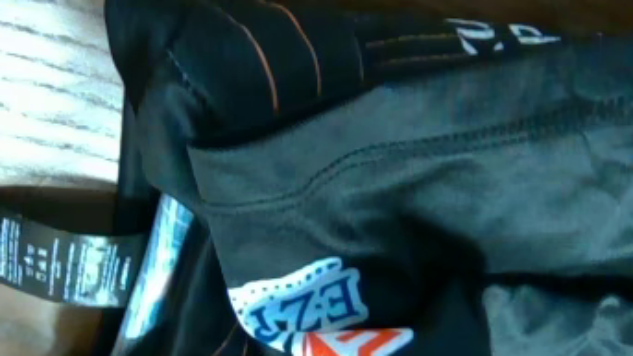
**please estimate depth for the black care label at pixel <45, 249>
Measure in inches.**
About 6.2 inches.

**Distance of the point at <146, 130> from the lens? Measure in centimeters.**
13.2 centimeters from the camera.

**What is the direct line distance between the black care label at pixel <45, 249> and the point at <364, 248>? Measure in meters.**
roughly 0.087 meters

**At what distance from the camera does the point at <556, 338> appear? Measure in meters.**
Close to 0.193 meters.

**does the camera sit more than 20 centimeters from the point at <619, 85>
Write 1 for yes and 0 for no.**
0

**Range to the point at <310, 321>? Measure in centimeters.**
15.2 centimeters from the camera.

